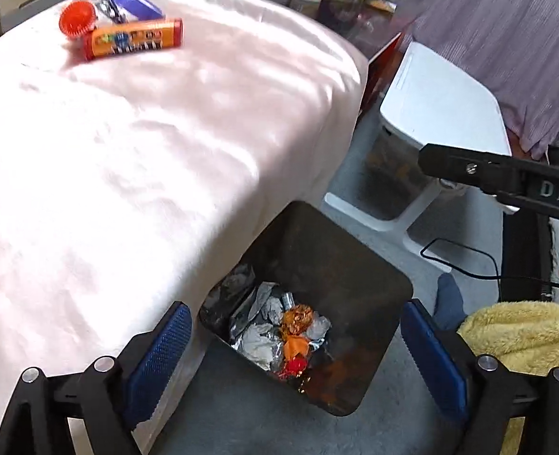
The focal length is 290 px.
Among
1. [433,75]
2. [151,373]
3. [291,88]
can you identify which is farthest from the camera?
[433,75]

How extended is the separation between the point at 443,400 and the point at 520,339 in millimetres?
349

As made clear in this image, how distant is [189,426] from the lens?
1.269 feet

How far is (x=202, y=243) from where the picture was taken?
14.5 cm

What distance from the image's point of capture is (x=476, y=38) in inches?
40.05

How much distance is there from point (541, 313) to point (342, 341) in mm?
329

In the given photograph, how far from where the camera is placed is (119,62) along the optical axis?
204 mm

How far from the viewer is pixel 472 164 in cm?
11.9

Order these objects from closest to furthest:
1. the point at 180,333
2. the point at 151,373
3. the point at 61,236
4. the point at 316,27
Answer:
the point at 151,373, the point at 180,333, the point at 61,236, the point at 316,27

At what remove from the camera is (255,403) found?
0.429 meters

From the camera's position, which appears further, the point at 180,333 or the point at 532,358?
the point at 532,358

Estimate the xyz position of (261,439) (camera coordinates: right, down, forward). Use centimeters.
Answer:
(-3.6, 35.5, 39.8)

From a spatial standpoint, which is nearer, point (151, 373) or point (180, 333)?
point (151, 373)

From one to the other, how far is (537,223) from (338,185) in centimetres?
61.1

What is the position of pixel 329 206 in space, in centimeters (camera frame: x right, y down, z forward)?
(11.2, -4.7, 65.0)

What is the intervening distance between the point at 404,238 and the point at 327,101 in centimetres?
50.2

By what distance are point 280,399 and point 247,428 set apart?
0.260 ft

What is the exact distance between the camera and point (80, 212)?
0.441ft

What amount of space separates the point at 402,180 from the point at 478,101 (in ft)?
1.094

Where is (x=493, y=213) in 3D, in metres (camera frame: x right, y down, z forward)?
(0.715, -0.047, 0.789)

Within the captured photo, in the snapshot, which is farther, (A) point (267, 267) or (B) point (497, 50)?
(B) point (497, 50)

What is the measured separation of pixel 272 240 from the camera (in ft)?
1.294

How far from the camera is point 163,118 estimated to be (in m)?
0.178
